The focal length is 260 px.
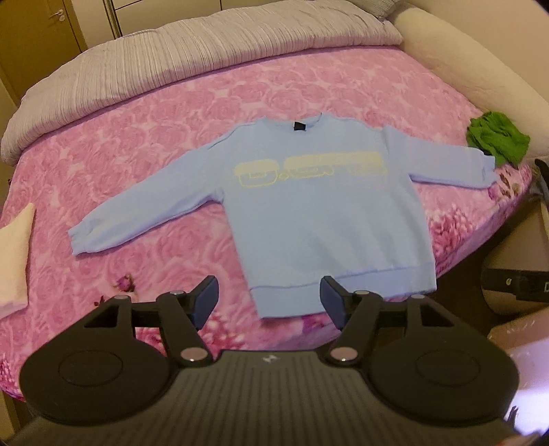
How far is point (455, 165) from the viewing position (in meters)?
0.581

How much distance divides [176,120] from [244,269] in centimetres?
51.3

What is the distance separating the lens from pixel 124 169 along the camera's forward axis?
0.598 meters

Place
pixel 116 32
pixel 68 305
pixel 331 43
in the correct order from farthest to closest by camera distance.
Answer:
pixel 116 32
pixel 331 43
pixel 68 305

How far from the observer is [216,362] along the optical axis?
59 millimetres

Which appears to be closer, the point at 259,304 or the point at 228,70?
the point at 259,304

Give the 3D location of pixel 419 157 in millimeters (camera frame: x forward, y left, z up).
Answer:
(587, -403, 169)

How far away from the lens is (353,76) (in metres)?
0.806

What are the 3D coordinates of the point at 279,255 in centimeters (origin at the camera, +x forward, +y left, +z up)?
(47.2, -1.6, -6.4)

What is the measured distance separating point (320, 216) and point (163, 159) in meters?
0.422

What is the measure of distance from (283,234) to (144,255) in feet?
0.952

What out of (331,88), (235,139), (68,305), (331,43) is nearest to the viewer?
(68,305)

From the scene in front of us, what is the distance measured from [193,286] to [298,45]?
37.88 inches

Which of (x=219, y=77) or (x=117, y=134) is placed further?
(x=219, y=77)

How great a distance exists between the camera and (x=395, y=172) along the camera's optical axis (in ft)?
1.859

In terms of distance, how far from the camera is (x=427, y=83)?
2.640 feet

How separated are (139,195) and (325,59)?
0.857 m

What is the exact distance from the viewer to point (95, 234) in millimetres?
485

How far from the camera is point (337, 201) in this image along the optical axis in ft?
1.750

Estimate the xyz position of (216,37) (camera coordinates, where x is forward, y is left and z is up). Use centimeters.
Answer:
(77.8, 20.9, 70.7)

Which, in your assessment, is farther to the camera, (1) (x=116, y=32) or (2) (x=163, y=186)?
(1) (x=116, y=32)

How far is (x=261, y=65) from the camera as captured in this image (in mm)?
834

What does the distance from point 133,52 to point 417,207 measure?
3.587ft
